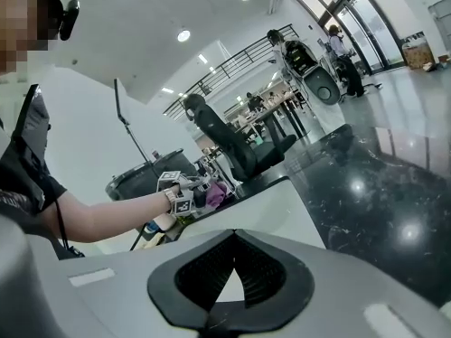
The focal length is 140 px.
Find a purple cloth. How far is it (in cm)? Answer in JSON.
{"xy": [217, 192], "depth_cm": 47.7}
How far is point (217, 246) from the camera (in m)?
0.079
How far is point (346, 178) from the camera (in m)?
0.224
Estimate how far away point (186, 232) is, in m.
0.468
